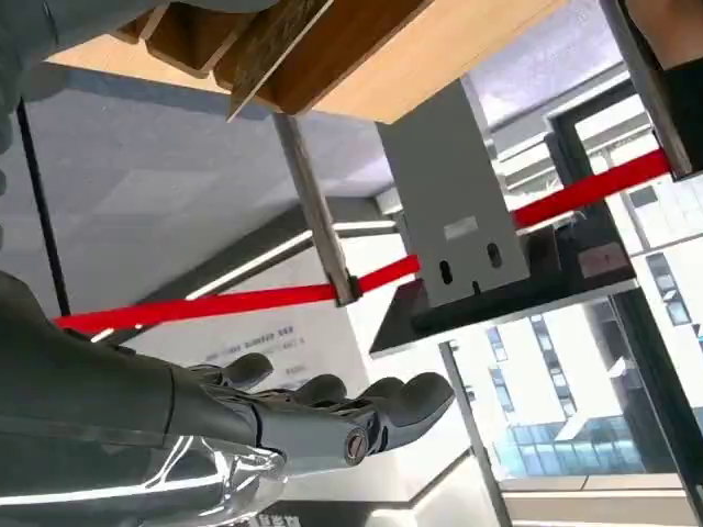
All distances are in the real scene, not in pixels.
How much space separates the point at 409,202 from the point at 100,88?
118.5 centimetres

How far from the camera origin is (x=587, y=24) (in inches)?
88.64

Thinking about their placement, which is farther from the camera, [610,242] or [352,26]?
[610,242]

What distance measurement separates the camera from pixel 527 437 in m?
3.899

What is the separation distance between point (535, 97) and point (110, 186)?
243.7 cm

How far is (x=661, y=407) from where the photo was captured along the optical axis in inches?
114.30

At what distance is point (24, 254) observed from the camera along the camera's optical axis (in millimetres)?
2608

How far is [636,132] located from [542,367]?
1834 millimetres

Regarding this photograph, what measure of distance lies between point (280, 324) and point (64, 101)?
2341 mm

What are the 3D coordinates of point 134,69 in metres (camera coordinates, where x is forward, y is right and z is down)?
(0.343, -0.162, -0.144)

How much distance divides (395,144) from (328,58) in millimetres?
922

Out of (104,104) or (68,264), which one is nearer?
(104,104)

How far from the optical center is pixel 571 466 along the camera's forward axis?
3.732 meters

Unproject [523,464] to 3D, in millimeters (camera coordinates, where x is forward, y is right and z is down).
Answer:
(3937, 1394, 1647)

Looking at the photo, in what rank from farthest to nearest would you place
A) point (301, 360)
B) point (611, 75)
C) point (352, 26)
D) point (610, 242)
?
1. point (301, 360)
2. point (611, 75)
3. point (610, 242)
4. point (352, 26)

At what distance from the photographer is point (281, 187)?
298.6cm

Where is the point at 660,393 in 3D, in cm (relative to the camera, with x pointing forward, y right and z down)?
(291.0, 182.8, 77.4)

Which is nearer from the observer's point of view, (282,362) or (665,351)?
(665,351)

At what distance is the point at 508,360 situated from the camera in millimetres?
3963

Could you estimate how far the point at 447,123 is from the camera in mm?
1009

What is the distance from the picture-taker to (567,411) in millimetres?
3725

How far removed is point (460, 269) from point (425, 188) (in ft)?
0.626

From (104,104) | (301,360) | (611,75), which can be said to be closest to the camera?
(104,104)
